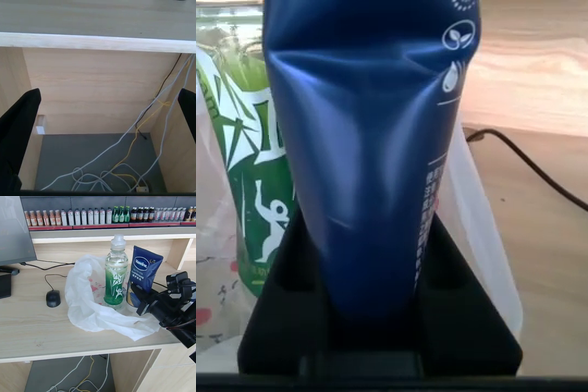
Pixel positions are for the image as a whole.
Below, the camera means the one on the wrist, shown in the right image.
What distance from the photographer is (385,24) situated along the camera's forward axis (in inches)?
1.93

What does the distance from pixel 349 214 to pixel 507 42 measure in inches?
17.04

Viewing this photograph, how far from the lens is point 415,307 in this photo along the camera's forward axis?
0.263ft

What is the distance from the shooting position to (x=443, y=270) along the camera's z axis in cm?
8.8

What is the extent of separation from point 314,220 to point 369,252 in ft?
0.040

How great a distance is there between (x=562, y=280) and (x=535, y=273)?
0.015 meters

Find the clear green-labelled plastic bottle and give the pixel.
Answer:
[238,163]

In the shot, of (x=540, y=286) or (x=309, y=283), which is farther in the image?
(x=540, y=286)

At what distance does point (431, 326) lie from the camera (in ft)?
0.236

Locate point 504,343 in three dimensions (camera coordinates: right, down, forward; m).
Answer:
(0.021, 0.027, 0.071)

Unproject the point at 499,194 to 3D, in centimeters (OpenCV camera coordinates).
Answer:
(8.8, -0.1, 32.0)

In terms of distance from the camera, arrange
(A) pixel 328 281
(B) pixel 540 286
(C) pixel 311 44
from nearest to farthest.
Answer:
1. (C) pixel 311 44
2. (A) pixel 328 281
3. (B) pixel 540 286

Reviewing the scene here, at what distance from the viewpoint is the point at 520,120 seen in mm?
473

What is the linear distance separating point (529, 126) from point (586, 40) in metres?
0.105

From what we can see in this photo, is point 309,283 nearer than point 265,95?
Yes

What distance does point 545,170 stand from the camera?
359 mm

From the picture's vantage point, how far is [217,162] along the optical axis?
0.249 meters

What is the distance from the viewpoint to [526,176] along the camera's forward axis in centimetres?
34.5
